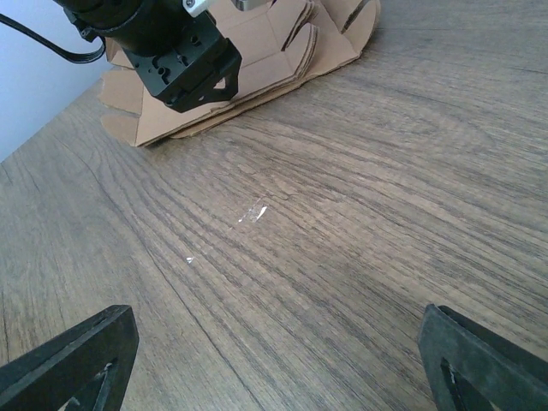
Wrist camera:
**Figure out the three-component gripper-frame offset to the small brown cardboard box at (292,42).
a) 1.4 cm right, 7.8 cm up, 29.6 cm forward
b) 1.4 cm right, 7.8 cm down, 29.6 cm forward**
a)

